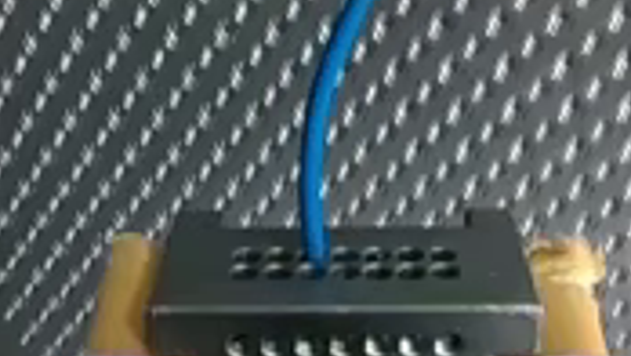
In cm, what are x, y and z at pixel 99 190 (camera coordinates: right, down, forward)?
(-9.3, 0.5, 47.5)

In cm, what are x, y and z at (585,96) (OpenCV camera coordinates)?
(9.4, -2.8, 37.8)

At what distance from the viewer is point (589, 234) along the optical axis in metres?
0.426

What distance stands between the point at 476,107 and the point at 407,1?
1.95 inches

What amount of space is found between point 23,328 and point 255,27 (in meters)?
0.255

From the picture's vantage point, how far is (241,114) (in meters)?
0.422

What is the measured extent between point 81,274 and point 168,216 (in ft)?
0.231

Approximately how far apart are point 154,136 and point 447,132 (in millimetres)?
122

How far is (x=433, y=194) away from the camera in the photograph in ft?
1.407

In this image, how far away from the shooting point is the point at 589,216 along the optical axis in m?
0.419

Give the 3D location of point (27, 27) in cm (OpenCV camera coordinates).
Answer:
(-11.0, -5.7, 41.6)

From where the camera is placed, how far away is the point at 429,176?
0.423 metres

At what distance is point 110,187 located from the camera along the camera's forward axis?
18.70 inches

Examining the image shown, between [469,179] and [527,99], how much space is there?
0.048 meters

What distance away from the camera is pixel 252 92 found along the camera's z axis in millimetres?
413

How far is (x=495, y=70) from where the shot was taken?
379mm

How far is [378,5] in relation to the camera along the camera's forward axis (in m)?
0.371

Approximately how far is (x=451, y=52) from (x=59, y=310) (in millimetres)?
266
